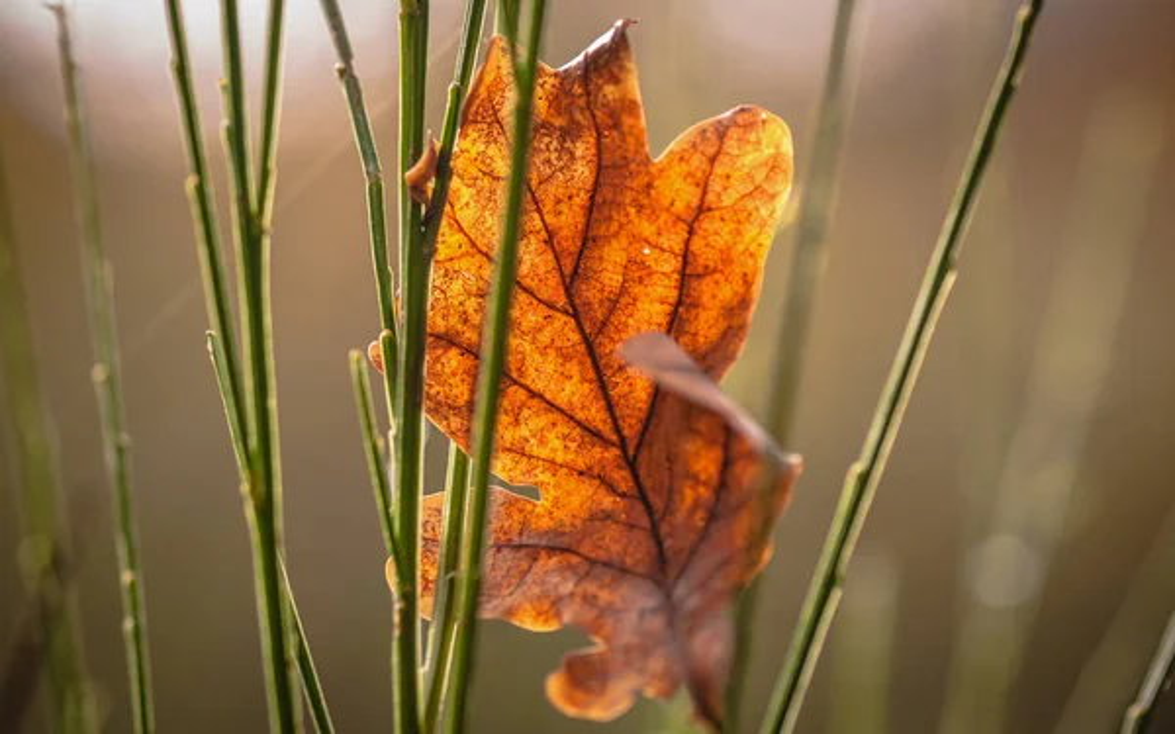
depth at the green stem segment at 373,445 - 7.8 in
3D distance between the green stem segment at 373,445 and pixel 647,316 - 1.6 in
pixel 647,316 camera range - 7.8 in
